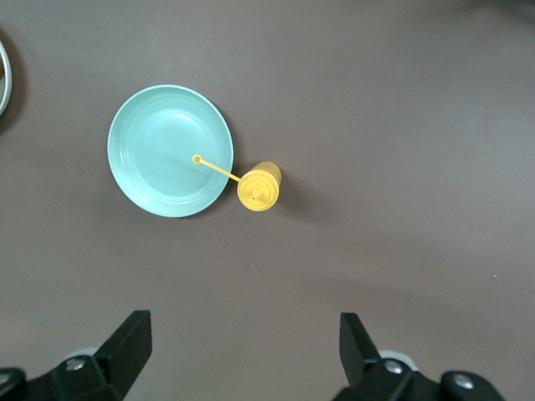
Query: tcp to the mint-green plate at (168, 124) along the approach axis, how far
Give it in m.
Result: 0.358 m more.
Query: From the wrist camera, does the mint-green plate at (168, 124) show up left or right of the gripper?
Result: Confirmed: left.
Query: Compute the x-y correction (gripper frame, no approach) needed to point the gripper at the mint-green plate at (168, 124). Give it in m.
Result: You'd move 0.143 m left and 0.140 m up.
